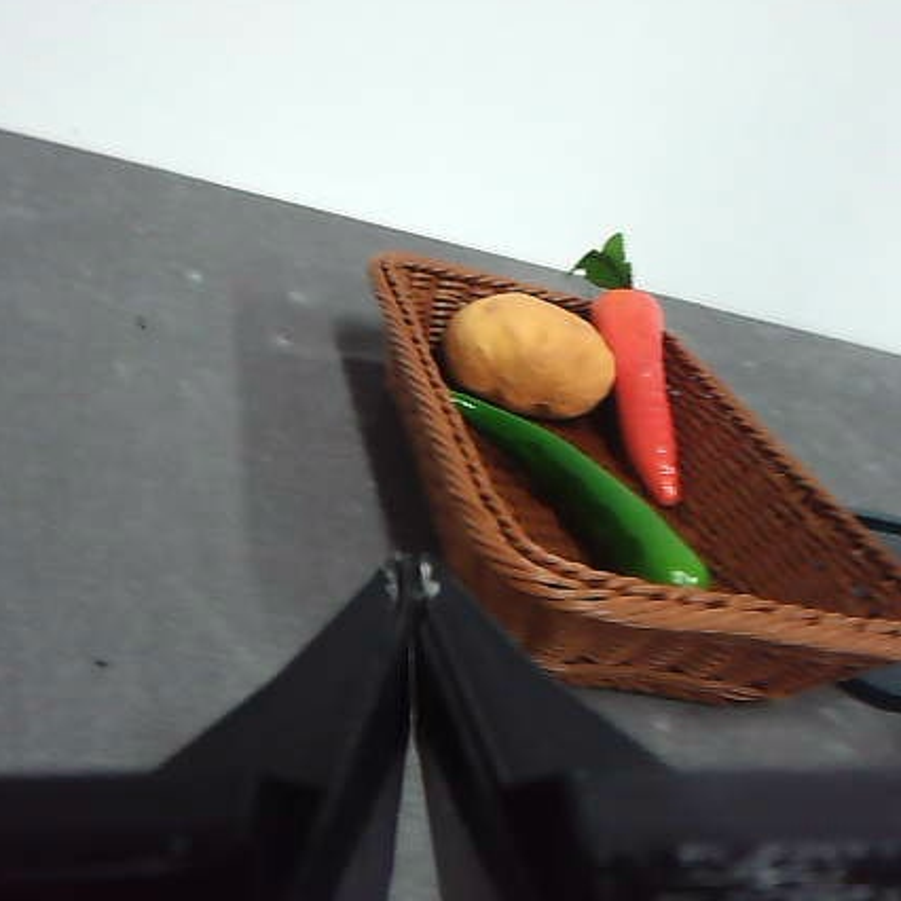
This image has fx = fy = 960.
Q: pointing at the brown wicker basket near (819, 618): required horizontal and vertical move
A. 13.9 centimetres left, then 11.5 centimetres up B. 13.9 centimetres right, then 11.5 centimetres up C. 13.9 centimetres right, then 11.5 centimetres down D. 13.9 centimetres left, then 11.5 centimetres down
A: C.
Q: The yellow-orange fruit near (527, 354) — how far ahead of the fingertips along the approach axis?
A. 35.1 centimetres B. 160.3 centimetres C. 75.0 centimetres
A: A.
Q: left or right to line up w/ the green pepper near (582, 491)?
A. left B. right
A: B.
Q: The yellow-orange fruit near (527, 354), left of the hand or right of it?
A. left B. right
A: B.
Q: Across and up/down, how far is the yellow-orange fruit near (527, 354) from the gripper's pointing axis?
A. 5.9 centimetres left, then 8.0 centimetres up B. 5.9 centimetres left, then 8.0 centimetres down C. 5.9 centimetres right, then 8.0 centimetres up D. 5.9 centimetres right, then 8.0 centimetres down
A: D.
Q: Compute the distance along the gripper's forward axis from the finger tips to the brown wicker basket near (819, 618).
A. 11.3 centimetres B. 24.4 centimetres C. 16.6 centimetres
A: C.
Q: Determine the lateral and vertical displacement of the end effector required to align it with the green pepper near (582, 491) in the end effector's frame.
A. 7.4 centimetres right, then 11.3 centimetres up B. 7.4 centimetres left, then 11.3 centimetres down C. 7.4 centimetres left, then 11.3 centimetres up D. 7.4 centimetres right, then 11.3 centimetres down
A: D.
